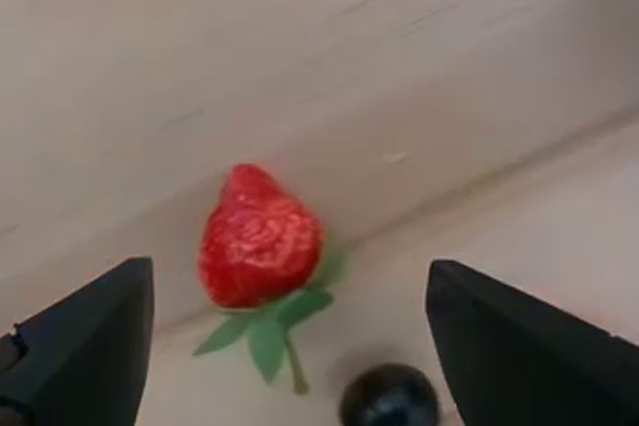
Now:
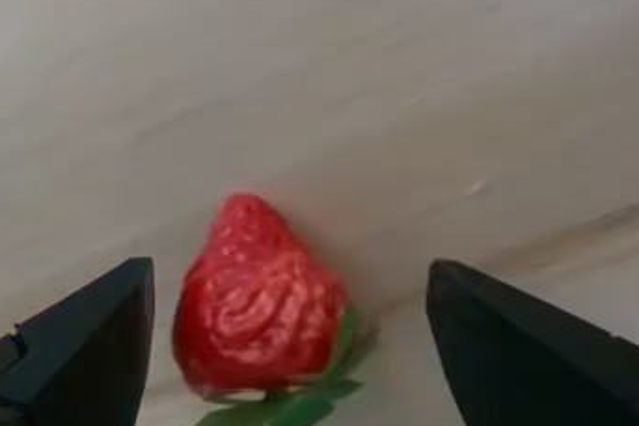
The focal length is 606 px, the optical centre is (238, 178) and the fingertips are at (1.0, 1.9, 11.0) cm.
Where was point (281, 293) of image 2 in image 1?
[283, 221]
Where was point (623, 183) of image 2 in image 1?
[495, 151]
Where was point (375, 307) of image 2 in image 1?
[341, 242]
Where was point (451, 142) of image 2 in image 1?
[383, 124]
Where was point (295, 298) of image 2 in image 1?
[293, 224]
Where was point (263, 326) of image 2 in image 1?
[273, 242]
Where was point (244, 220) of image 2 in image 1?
[250, 179]
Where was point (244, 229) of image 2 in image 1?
[251, 184]
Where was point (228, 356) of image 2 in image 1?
[248, 264]
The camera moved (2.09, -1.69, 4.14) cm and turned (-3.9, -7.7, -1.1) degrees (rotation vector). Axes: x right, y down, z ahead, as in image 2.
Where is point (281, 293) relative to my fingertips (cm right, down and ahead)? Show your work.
In image 1: (283, 221)
Lens distortion: small
With the camera's turn undone = (283, 221) rotated by (3.9, 7.7, 1.1) degrees = (366, 182)
Parallax in y = 182 − 293 = -111 px
Pixels from centre = 182 − 178 = 4 px
Depth = (focal length × move down − pixels from centre × move ahead) / parallax = (606 × (-1.69) − 4 × 4.14) / (-111) = (-1024.14 − 16.56) / (-111) = -1040.7 / (-111) = 9.4 cm
Right of the camera = (x − centre x) × depth / focal length = (281 − 238) × 9.4 / 606 = 0.7 cm
Down from the camera = (y − centre y) × depth / focal length = (293 − 178) × 9.4 / 606 = 1.8 cm
From the fingertips = (right, down, depth) − fingertips = (0.7, 1.8, 9.4) − (1.0, 1.9, 11.0) = (-0.3, -0.1, -1.6) cm
Between the fingers? yes
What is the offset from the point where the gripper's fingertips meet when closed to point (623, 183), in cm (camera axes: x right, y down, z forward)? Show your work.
In image 1: (495, 151)
Lens distortion: small
With the camera's turn undone = (495, 151) rotated by (3.9, 7.7, 1.1) degrees = (600, 112)
Parallax in y = 112 − 183 = -71 px
Pixels from centre = 112 − 178 = -66 px
Depth = (focal length × move down − pixels from centre × move ahead) / parallax = (606 × (-1.69) − (-66) × 4.14) / (-71) = (-1024.14 − (-273.24)) / (-71) = -750.9 / (-71) = 10.6 cm
Right of the camera = (x − centre x) × depth / focal length = (623 − 238) × 10.6 / 606 = 6.7 cm
Down from the camera = (y − centre y) × depth / focal length = (183 − 178) × 10.6 / 606 = 0.1 cm
From the fingertips = (right, down, depth) − fingertips = (6.7, 0.1, 10.6) − (1.0, 1.9, 11.0) = (5.7, -1.8, -0.4) cm
Between the fingers? no
